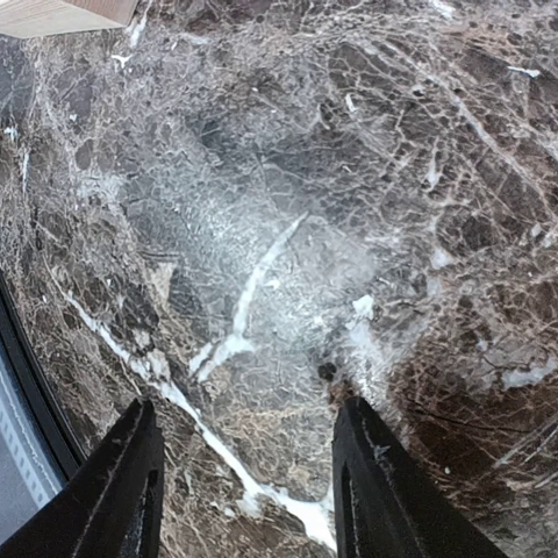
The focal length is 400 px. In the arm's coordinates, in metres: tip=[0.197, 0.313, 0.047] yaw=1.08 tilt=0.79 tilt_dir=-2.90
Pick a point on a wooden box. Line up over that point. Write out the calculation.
Wooden box: pixel (90, 18)
Spot straight below the gripper: (326, 377)
Error right in the image ≈ -0.106 m
Error up in the image ≈ 0.151 m
Image right, in the arm's axes = (cos(yaw), sin(yaw)) = (cos(1.08), sin(1.08)) = (0.471, 0.882)
Image up, in the arm's axes = (-sin(yaw), cos(yaw)) = (-0.882, 0.471)
Move = error right × image right + error up × image up = -0.106 × (0.471, 0.882) + 0.151 × (-0.882, 0.471) = (-0.183, -0.022) m
Target = tip + move = (0.197, 0.313) + (-0.183, -0.022) = (0.014, 0.291) m
Length of the move = √((-0.183)² + (-0.022)²) = 0.184 m
Lined up before moving (within 0.02 m)? 0.184 ≥ 0.02, so no
